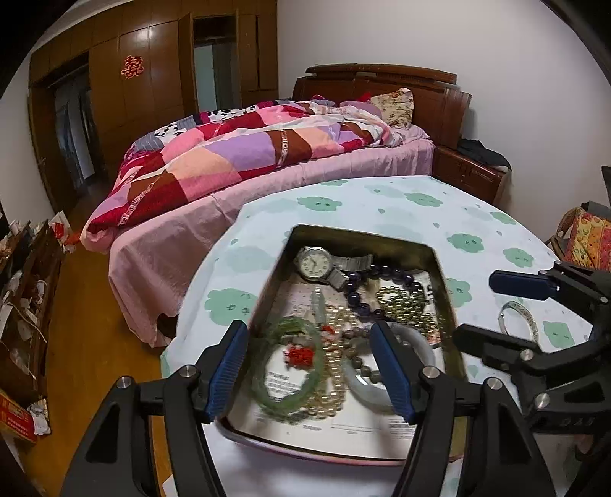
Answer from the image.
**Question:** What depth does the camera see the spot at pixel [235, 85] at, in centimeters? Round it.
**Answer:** 242 centimeters, roughly.

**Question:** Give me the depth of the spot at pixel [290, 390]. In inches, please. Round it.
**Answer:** 6 inches or so.

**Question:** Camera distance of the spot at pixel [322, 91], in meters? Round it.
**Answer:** The camera is 2.02 meters from the spot at pixel [322, 91].

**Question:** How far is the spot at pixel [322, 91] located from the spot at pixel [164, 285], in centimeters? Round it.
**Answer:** They're about 242 centimeters apart.

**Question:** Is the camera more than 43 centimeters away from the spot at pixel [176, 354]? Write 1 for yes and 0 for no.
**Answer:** 0

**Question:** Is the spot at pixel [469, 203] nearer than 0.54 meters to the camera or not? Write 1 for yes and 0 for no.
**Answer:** 1

